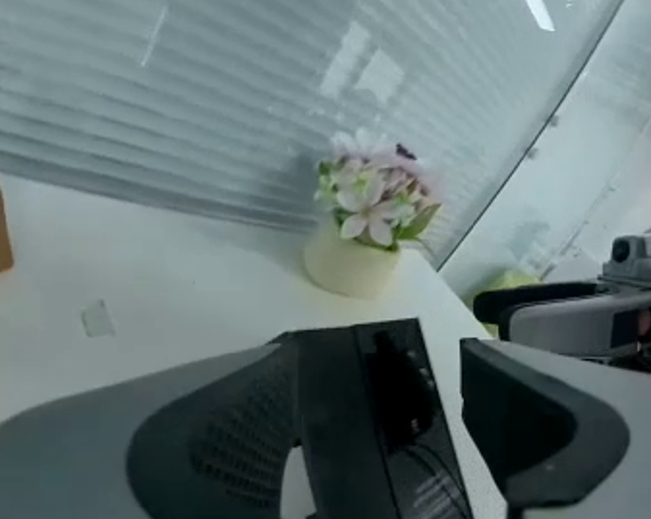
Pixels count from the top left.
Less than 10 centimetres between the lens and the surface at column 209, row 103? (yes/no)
no
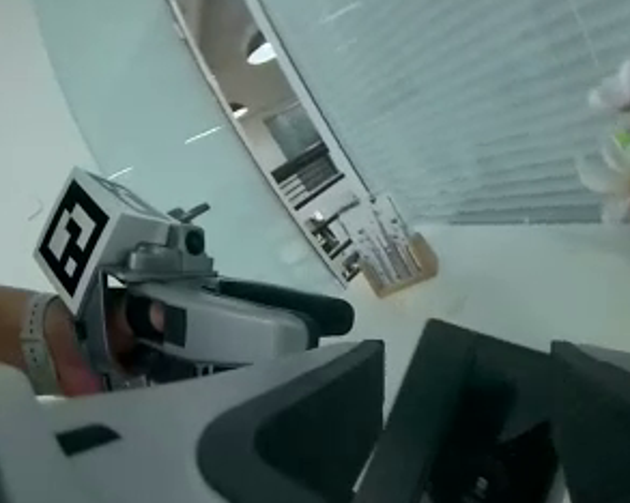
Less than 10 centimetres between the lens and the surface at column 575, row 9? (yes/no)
no
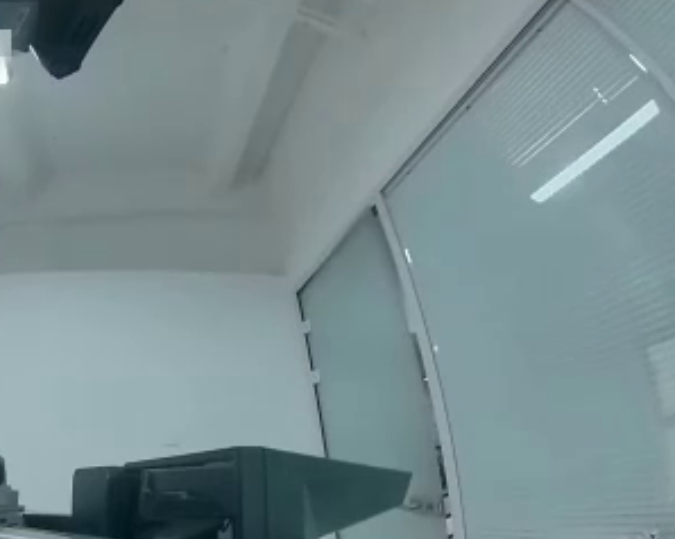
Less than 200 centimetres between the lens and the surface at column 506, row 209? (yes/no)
yes
